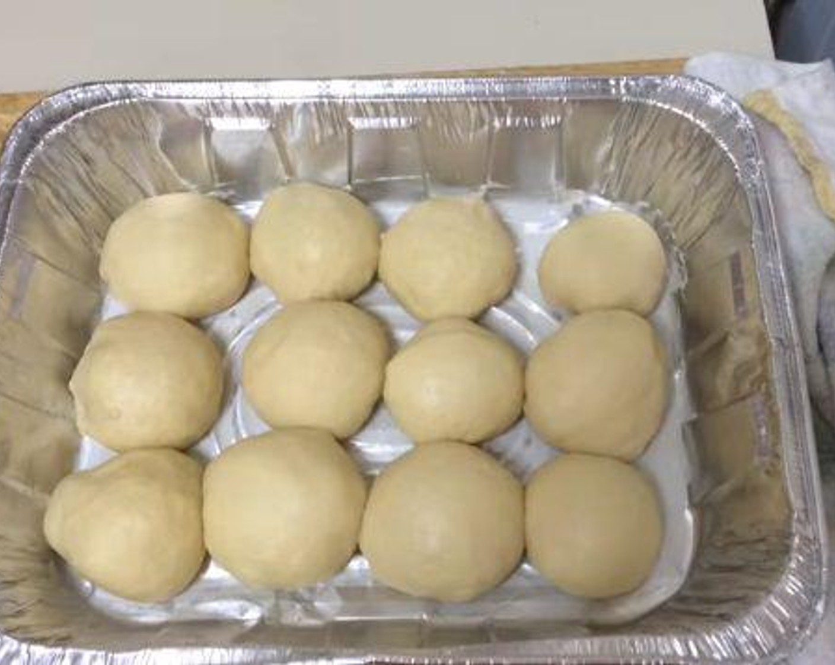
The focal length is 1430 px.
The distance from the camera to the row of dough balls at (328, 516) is 589 mm.
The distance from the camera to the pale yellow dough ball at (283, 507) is 585 mm.
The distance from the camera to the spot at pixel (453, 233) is 636 mm.
